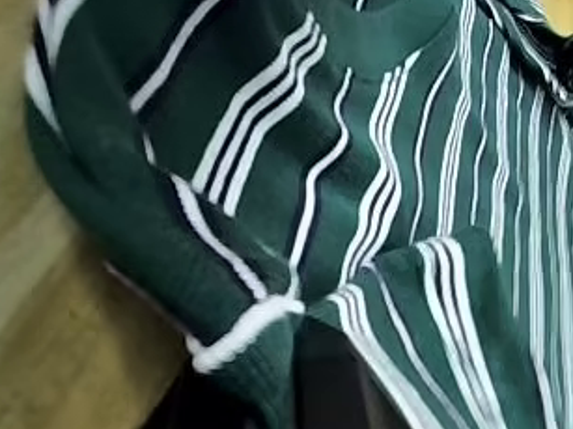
- range to the surface at 211,137: 109 millimeters
- the surface at 226,387 observed depth: 73 millimeters
- foreground pick, the surface at 187,2 vs the surface at 411,23: The surface at 187,2
- the surface at 346,189 range from camera: 139 millimeters
- farther of the surface at 506,239 and the surface at 77,293: The surface at 506,239
